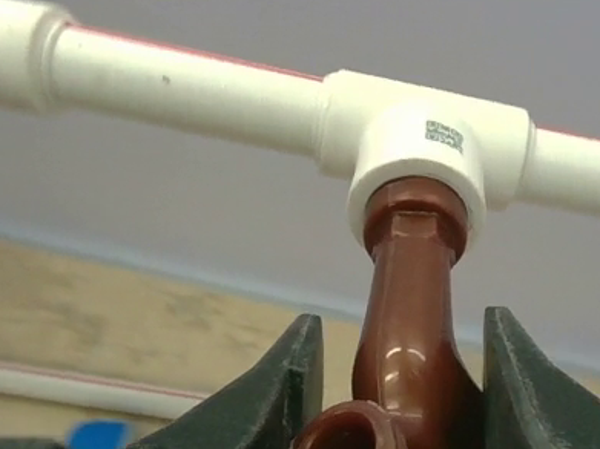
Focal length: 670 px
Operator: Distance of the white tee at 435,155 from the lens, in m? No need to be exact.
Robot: 0.17 m
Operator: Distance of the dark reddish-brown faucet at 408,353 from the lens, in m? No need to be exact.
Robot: 0.12 m
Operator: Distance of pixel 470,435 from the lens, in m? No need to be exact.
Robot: 0.12 m
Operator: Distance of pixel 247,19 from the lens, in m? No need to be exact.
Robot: 0.61 m
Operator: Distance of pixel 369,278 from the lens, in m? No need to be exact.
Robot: 0.72 m
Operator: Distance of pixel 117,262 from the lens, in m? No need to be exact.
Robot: 0.77 m
